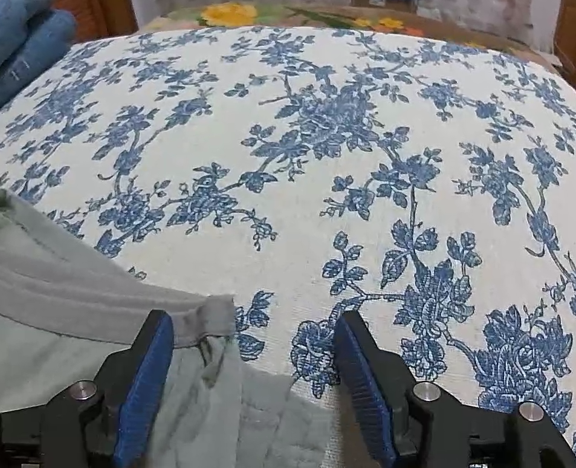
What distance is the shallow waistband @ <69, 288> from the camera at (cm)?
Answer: Estimated at 13.6 centimeters.
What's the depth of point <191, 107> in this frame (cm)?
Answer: The depth is 22.8 centimeters.
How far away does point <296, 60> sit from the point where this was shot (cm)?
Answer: Close to 26.6 centimeters.
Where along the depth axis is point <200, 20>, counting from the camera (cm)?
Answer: Roughly 112.0 centimeters from the viewpoint.
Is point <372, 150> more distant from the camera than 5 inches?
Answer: Yes.
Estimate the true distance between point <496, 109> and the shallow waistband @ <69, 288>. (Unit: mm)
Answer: 273 millimeters
